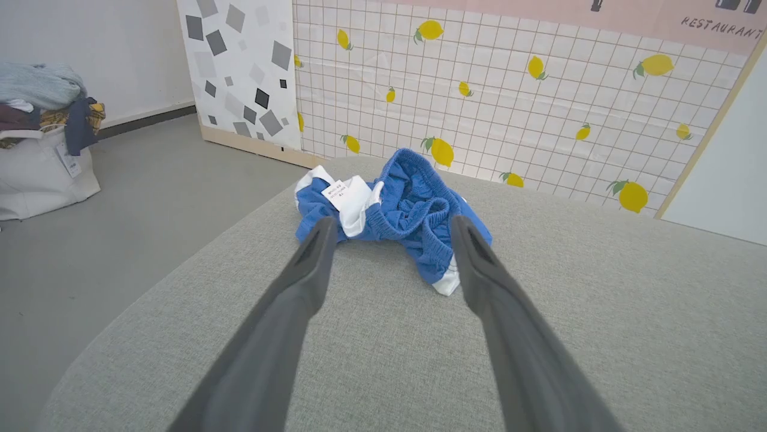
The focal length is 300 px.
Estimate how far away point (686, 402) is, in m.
0.199
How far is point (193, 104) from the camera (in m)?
1.732
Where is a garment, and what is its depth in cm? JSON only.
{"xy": [400, 207], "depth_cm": 32.0}
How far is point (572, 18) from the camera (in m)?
0.728
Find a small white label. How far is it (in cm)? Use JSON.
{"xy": [68, 159], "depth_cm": 93.3}
